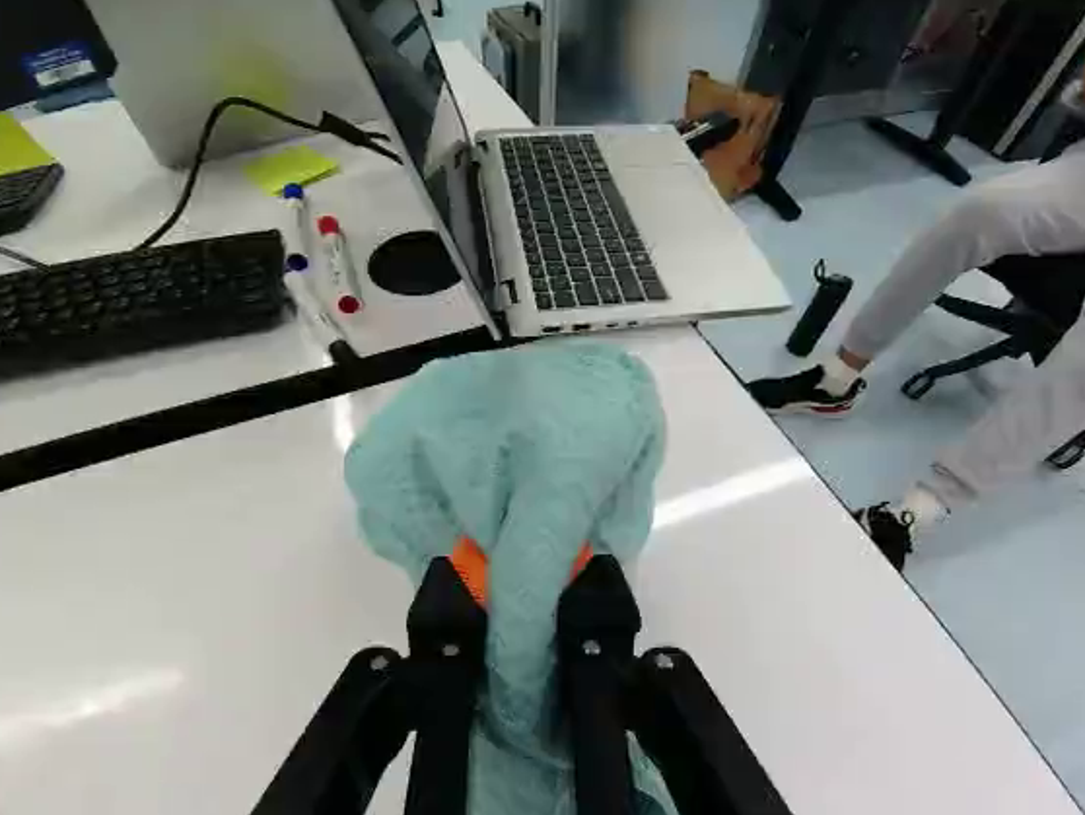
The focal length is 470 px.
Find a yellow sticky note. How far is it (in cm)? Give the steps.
Position in the image: (298, 164)
Endpoints: (254, 180), (324, 156)
Apparent size = √((324 − 254)² + (180 − 156)²) = 74 px
True size ≈ 7.8 cm
Distance from the camera = focal length × true size ÷ apparent size = 470 × 7.8 ÷ 74 = 49.5 cm
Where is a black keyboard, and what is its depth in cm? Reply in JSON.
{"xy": [588, 259], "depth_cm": 38.5}
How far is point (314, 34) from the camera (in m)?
0.440
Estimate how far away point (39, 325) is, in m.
0.329
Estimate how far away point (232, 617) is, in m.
0.252
